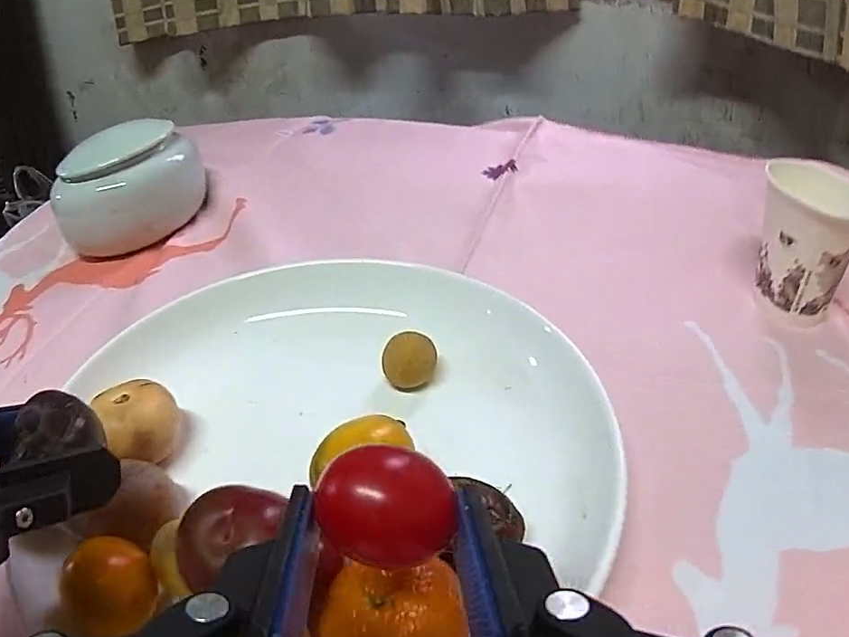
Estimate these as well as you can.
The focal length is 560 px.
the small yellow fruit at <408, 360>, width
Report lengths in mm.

approximately 26 mm

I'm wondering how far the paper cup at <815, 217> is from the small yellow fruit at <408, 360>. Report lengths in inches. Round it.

approximately 9 in

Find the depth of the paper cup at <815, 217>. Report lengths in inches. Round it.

approximately 9 in

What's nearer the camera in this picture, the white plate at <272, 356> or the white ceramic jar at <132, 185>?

the white plate

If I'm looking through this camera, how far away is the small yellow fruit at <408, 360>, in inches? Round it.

approximately 10 in

